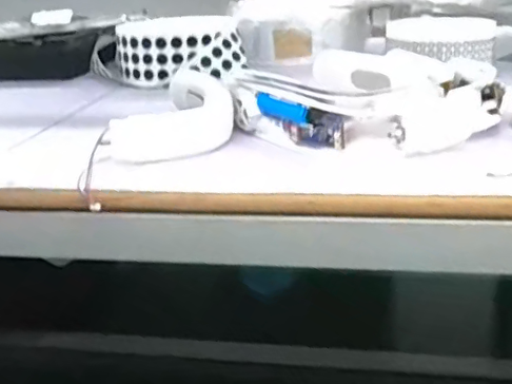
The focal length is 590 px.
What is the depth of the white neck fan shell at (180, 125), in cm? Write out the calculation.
Endpoints: (113, 160), (222, 82)
True size ~ 13.2 cm
Apparent size = sqrt((222 - 113)**2 + (160 - 82)**2) = 134 px
Depth = focal length * true size / apparent size = 590 * 13.2 / 134 = 58.1 cm
